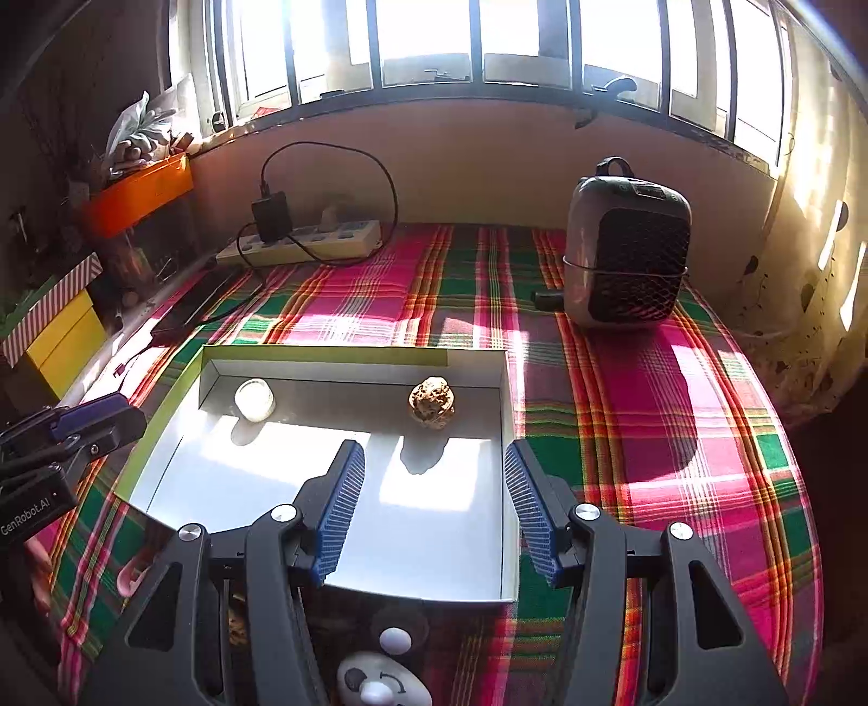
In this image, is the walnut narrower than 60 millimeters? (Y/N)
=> Y
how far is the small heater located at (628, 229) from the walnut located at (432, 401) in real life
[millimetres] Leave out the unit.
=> 191
